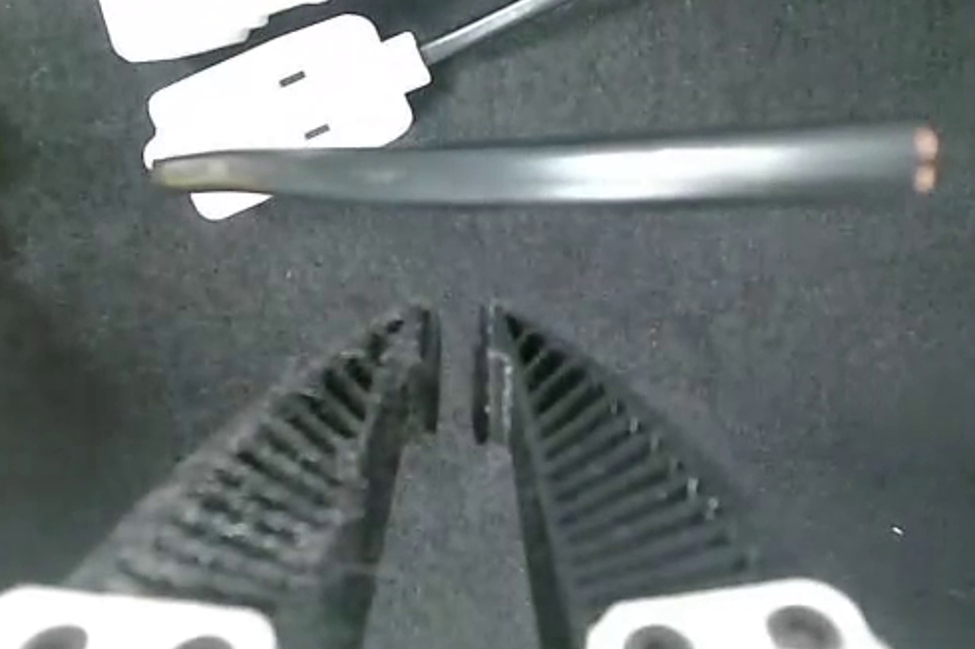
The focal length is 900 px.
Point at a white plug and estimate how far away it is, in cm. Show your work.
Location: (327, 84)
Edge pixels: (151, 99), (429, 76)
Size in the image = sqrt((429 - 151)^2 + (99 - 76)^2) = 279 px
Actual size: about 5.9 cm
Depth = focal length * actual size / size in the image = 900 * 5.9 / 279 = 19.0 cm
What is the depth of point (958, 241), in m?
0.208
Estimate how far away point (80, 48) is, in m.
0.207
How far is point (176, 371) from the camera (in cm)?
22.2
